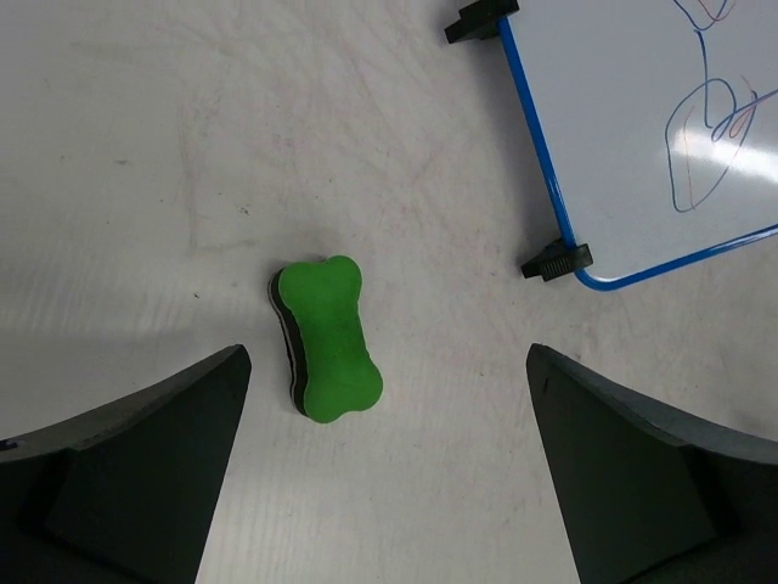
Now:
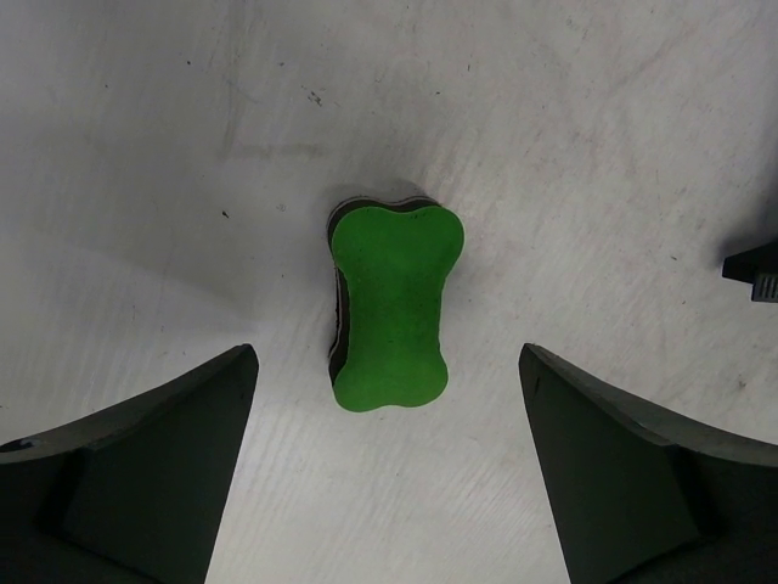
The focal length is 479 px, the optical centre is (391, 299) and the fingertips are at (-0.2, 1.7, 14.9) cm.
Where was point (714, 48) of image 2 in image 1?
[457, 153]
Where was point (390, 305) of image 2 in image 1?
[327, 327]
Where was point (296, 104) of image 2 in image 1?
[232, 216]
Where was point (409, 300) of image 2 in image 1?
[338, 321]
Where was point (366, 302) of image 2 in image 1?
[311, 328]
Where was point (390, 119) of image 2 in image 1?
[293, 216]
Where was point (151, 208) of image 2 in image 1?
[143, 299]
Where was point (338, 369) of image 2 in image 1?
[303, 388]
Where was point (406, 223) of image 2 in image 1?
[322, 268]
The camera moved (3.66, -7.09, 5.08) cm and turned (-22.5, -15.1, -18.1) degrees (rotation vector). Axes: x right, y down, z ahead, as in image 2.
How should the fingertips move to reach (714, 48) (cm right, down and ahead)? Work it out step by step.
Same point in image 1: (457, 153)
Lens distortion: small
With the camera's turn undone = (457, 153) rotated by (22.5, 15.1, 18.1) degrees = (723, -58)
Parallax in y = -58 - 48 = -106 px
Pixels from centre = -58 - 299 = -357 px
Depth = (focal length · move down - pixels from centre · move ahead) / parallax = (479 · (-7.09) - (-357) · 5.08) / (-106) = (-3396.11 - (-1813.56)) / (-106) = -1582.55 / (-106) = 14.9 cm
Right of the camera ≈ 10.1 cm
Down from the camera ≈ -7.9 cm
Offset = (right, down, depth) - fingertips = (10.1, -7.9, 14.9) - (-0.2, 1.7, 14.9) = (10.3, -9.6, 0.0) cm
Would closing now pinch that exact spot? no
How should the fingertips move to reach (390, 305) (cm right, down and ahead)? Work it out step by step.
Same point in image 1: (327, 327)
Lens distortion: small
With the camera's turn undone = (327, 327) rotated by (22.5, 15.1, 18.1) degrees = (479, 133)
Parallax in y = 133 - 305 = -172 px
Pixels from centre = 133 - 299 = -166 px
Depth = (focal length · move down - pixels from centre · move ahead) / parallax = (479 · (-7.09) - (-166) · 5.08) / (-172) = (-3396.11 - (-843.28)) / (-172) = -2552.83 / (-172) = 14.8 cm
Right of the camera = (x - centre x) · depth / focal length = (390 - 391) · 14.8 / 479 = 0.0 cm
Down from the camera = (y - centre y) · depth / focal length = (305 - 299) · 14.8 / 479 = 0.2 cm
Offset = (right, down, depth) - fingertips = (0.0, 0.2, 14.8) - (-0.2, 1.7, 14.9) = (0.2, -1.5, -0.1) cm
Would closing now pinch that exact spot? maybe
